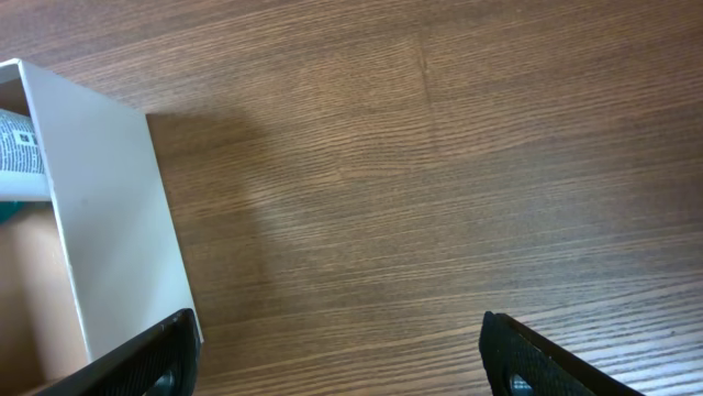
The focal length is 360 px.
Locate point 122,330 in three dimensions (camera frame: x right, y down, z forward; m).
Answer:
(-0.123, 0.073, 0.193)

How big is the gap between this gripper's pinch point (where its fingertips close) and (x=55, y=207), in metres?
0.170

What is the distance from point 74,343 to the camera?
0.913ft

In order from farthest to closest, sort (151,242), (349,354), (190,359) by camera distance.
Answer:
(349,354) → (151,242) → (190,359)

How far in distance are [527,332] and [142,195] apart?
25.2cm

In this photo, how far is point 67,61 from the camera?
292 mm

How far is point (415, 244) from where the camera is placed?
0.262m

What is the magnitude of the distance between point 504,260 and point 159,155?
0.902ft

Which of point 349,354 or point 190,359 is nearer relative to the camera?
point 190,359

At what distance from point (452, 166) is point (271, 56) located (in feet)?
0.533

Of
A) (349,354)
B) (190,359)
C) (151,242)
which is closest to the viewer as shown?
(190,359)

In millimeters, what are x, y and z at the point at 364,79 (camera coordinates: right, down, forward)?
(12, -89, 271)

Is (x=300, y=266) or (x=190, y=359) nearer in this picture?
(x=190, y=359)

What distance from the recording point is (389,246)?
0.264 m

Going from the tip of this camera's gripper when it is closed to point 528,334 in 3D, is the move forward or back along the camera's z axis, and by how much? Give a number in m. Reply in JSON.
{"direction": "back", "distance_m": 0.019}

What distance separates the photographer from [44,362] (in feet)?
0.918

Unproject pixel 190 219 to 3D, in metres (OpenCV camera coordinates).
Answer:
(-0.122, 0.017, 0.276)

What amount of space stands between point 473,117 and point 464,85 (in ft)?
0.083

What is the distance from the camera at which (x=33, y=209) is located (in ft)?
0.936

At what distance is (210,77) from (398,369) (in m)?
0.265

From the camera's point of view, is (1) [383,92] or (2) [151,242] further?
(1) [383,92]

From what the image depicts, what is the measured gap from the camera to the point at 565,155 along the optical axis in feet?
0.843

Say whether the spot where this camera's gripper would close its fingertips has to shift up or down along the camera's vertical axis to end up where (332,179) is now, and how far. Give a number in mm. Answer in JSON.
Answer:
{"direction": "up", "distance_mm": 48}

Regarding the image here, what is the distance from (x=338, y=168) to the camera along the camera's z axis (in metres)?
0.269

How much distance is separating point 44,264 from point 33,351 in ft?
0.226

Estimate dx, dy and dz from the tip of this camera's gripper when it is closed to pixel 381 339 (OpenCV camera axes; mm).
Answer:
(25, 69, 166)

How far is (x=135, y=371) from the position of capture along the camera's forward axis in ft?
0.217
